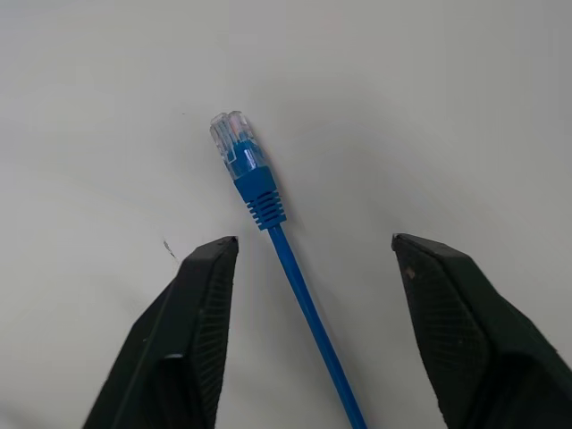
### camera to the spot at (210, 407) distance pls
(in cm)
6.8

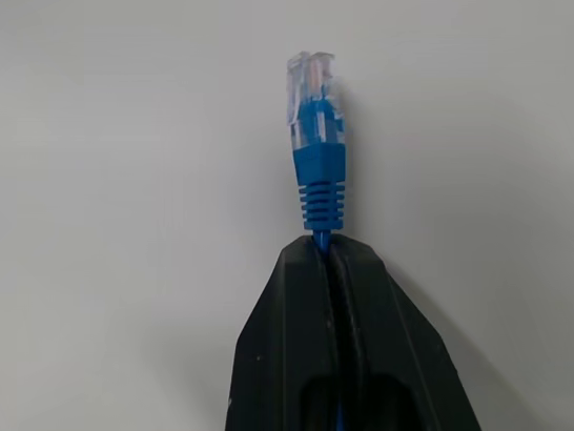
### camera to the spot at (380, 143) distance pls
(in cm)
9.9

